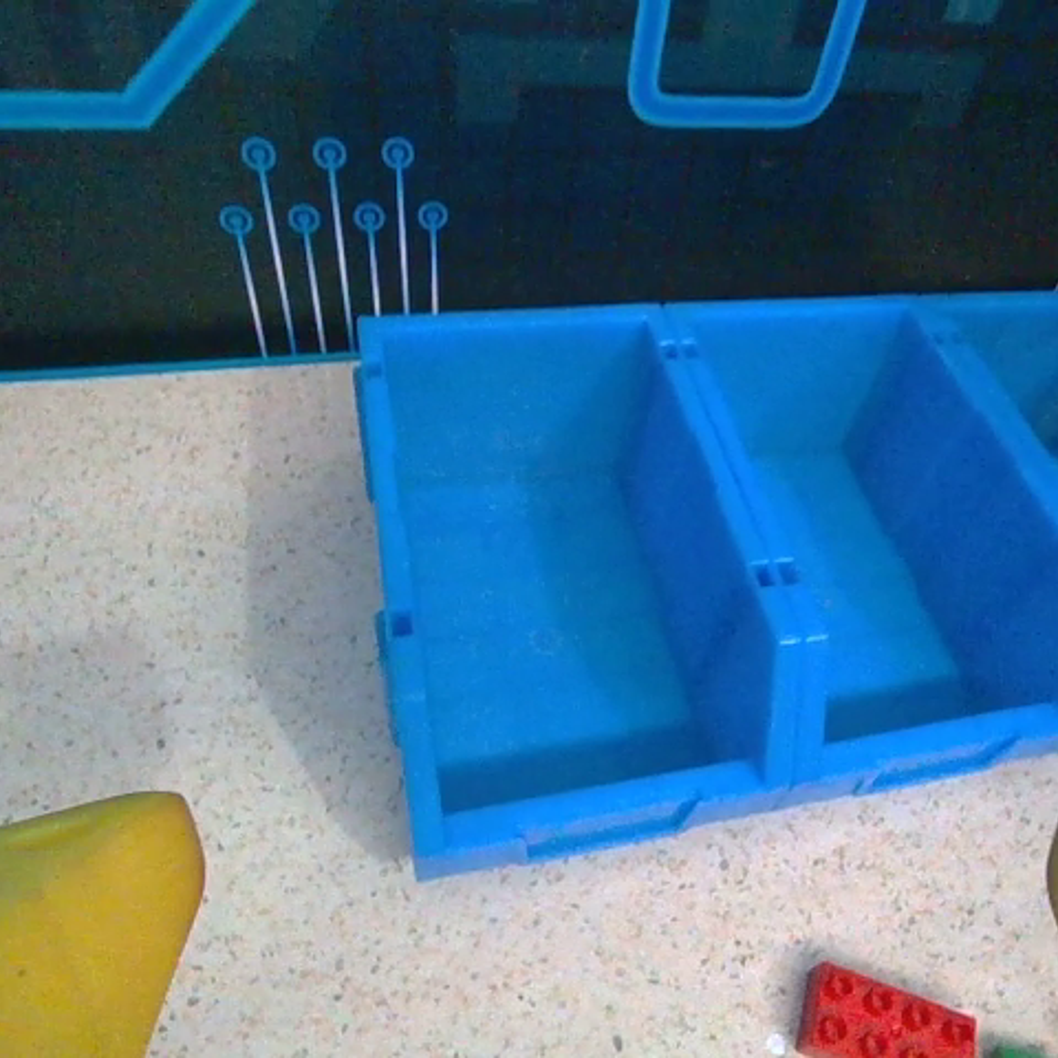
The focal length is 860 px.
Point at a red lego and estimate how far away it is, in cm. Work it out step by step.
Position in the image: (860, 1015)
Edges: (805, 1010), (951, 1010)
Apparent size = 951 - 805 = 146 px
Physical size ≈ 5.9 cm
Distance from the camera = focal length * physical size / apparent size = 860 * 5.9 / 146 = 34.8 cm
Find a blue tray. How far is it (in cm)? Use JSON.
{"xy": [743, 556], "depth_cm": 34.7}
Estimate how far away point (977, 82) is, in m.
0.53
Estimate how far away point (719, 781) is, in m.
0.35
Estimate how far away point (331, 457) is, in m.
0.50
